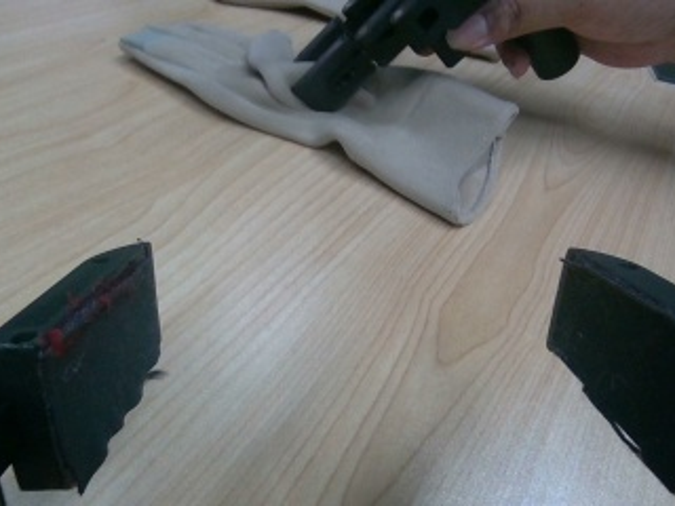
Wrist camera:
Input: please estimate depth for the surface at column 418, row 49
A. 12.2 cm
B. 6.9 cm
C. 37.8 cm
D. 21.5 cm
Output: D
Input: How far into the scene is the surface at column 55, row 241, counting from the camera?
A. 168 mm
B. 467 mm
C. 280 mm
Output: A
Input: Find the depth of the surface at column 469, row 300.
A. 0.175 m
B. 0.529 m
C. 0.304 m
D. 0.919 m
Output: A
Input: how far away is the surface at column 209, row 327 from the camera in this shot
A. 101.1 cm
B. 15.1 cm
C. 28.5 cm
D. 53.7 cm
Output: B
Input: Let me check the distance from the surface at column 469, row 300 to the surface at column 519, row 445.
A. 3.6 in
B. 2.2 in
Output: B
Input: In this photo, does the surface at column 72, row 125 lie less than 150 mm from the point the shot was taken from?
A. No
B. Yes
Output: A
